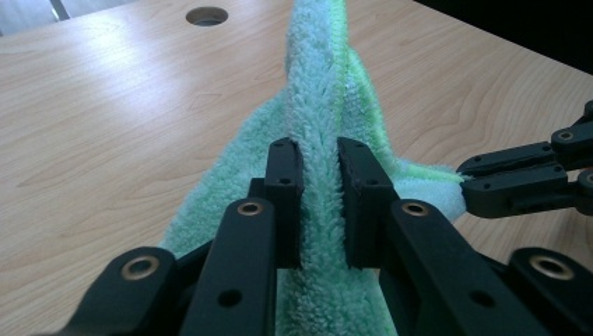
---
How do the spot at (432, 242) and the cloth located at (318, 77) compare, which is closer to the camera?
spot at (432, 242)

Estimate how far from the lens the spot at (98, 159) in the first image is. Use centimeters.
21.8

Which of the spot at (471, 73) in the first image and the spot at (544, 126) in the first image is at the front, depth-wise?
spot at (544, 126) in the first image

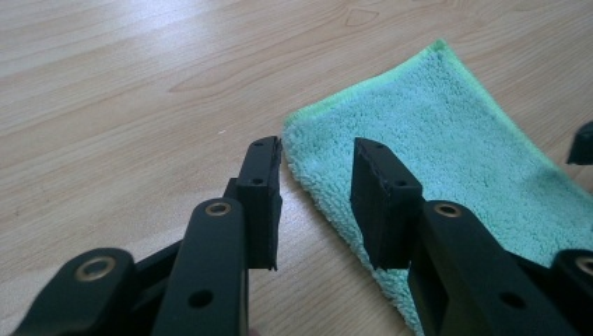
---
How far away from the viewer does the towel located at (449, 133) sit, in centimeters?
17.1

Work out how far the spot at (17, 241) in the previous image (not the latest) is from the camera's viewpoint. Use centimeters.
17.7

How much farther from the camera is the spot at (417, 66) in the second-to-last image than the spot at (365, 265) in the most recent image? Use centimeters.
18.3

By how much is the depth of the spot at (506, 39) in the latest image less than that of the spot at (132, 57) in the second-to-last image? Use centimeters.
6.9

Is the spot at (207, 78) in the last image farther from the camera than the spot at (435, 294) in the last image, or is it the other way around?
spot at (207, 78) in the last image

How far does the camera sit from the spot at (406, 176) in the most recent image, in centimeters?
7.7

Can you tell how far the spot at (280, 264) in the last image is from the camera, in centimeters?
13.2

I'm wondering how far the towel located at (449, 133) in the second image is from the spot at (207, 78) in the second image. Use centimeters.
14.0

